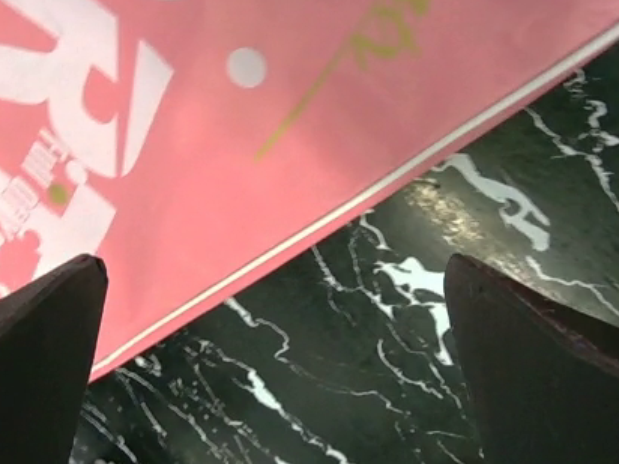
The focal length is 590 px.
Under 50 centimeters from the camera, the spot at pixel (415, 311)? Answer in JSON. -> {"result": true}
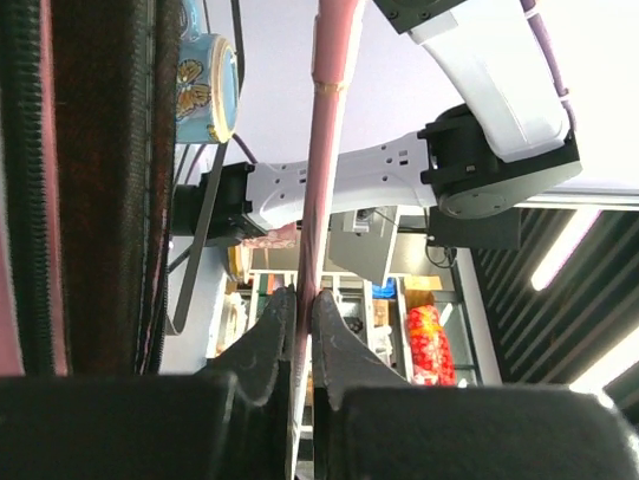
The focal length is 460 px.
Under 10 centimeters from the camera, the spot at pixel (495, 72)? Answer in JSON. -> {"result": false}
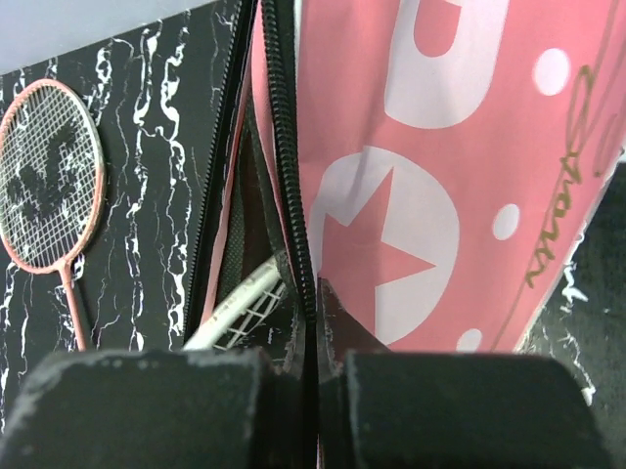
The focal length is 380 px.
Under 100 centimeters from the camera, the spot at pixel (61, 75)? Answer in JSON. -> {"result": true}
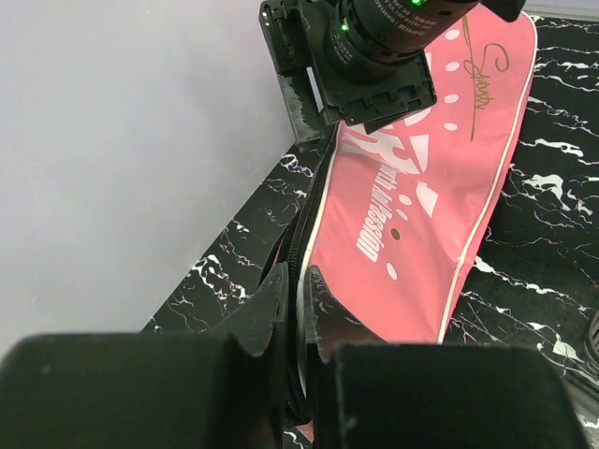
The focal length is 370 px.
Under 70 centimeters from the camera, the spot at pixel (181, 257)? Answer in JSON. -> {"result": true}
